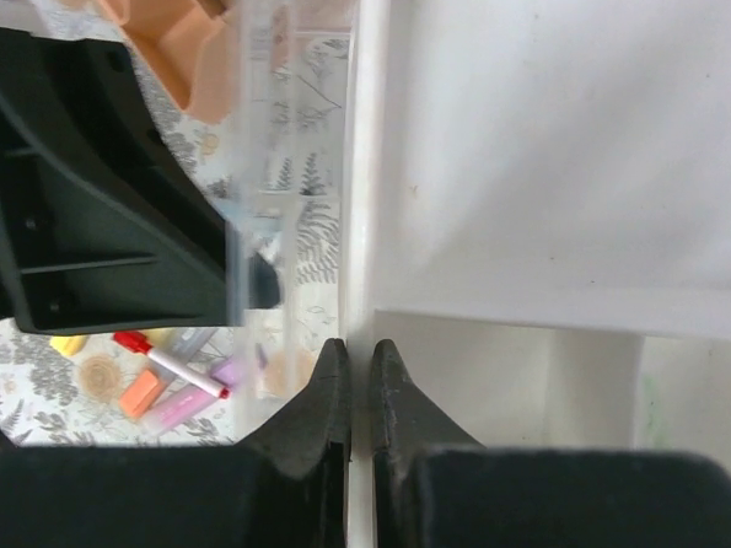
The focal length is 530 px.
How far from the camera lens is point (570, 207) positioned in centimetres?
16.0

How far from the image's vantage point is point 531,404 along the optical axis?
0.765 ft

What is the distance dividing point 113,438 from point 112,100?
35.1cm

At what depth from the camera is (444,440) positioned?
7.9 cm

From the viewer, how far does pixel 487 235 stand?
15.5 centimetres

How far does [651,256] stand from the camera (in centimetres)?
16.3

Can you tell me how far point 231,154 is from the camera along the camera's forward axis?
41.9 cm

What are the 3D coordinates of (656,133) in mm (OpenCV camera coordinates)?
(86, -42, 157)

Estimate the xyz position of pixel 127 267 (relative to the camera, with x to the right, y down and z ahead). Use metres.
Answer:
(-0.080, -0.002, 0.177)

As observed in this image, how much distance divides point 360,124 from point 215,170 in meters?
0.323

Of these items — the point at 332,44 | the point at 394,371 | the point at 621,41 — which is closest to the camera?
the point at 394,371

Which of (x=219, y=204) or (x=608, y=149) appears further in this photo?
(x=219, y=204)

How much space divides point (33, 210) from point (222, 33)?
0.199m

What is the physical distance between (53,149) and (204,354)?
28.7cm

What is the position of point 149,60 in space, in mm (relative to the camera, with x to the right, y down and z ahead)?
(-158, -155, 388)

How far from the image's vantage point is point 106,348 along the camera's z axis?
448mm

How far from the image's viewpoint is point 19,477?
0.032 m

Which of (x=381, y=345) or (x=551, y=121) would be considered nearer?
(x=381, y=345)

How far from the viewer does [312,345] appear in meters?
0.415

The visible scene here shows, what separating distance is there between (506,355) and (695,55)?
128 mm

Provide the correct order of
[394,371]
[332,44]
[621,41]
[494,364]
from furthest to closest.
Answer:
[332,44]
[494,364]
[621,41]
[394,371]

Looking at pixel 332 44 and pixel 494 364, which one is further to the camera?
pixel 332 44

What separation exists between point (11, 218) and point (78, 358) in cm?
32.7
